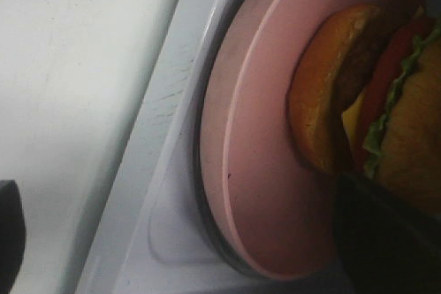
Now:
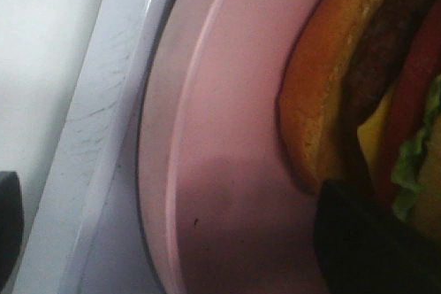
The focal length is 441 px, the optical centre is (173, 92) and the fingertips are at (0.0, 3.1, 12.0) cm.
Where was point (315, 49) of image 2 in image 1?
[315, 60]
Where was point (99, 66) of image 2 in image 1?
[169, 66]
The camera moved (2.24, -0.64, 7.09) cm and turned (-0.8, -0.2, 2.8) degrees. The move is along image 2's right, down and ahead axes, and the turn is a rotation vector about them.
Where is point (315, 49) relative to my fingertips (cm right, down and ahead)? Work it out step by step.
In image 1: (315, 60)
Lens distortion: small
With the camera's turn undone = (315, 60) rotated by (0.8, 0.2, -2.8) degrees = (315, 47)
Shift in y = 47 - 49 = -2 px, too small to triangulate
Depth ≈ 18.8 cm
Right of the camera = (x - centre x) × depth / focal length = (315 - 173) × 18.8 / 441 = 6.1 cm
Down from the camera = (y - centre y) × depth / focal length = (49 - 92) × 18.8 / 441 = -1.8 cm
Offset = (right, down, depth) - fingertips = (6.1, -1.8, 18.8) - (0.0, 3.1, 12.0) = (6.1, -4.9, 6.8) cm
Between the fingers? no
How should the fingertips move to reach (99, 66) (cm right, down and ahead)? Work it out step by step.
In image 1: (169, 66)
Lens distortion: small
With the camera's turn undone = (169, 66) rotated by (0.8, 0.2, -2.8) degrees = (169, 60)
Shift in x = 169 - 99 = 70 px
Pixels from centre = 169 - 173 = -4 px
Depth = (focal length × move right - pixels from centre × move ahead) / shift = (441 × 2.24 - (-4) × 7.09) / 70 = (987.84 - (-28.36)) / 70 = 1016.2 / 70 = 14.5 cm
Right of the camera = (x - centre x) × depth / focal length = (99 - 173) × 14.5 / 441 = -2.4 cm
Down from the camera = (y - centre y) × depth / focal length = (66 - 92) × 14.5 / 441 = -0.9 cm
Offset = (right, down, depth) - fingertips = (-2.4, -0.9, 14.5) - (0.0, 3.1, 12.0) = (-2.4, -4.0, 2.5) cm
Between the fingers? no
